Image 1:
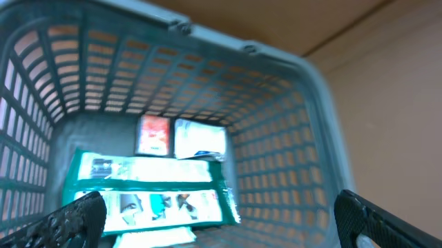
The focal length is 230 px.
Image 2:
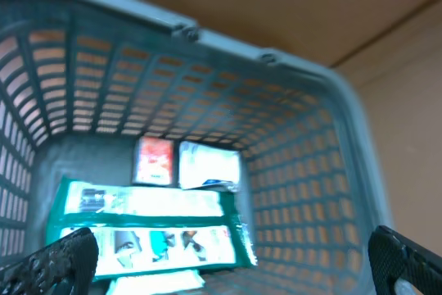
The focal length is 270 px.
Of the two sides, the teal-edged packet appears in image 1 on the left.
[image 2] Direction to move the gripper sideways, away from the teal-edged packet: right.
